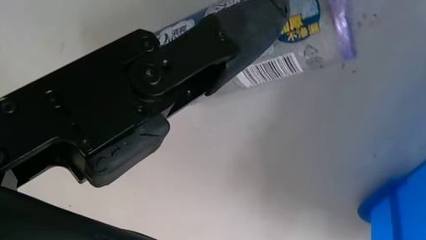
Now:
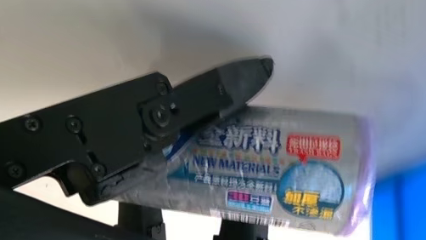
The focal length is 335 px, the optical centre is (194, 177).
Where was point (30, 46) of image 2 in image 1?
[103, 35]
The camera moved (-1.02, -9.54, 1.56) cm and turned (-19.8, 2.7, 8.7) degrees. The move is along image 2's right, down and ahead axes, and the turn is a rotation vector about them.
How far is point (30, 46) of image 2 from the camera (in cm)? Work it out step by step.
In image 1: (103, 35)
Lens distortion: small
With the camera's turn undone = (103, 35) rotated by (19.8, -2.7, -8.7) degrees = (25, -114)
Shift in y = -114 - 46 = -160 px
Pixels from centre = -114 - 177 = -291 px
Depth = (focal length * move down - pixels from centre * move ahead) / shift = (335 * (-9.54) - (-291) * 1.56) / (-160) = (-3195.9 - (-453.96)) / (-160) = -2741.94 / (-160) = 17.1 cm
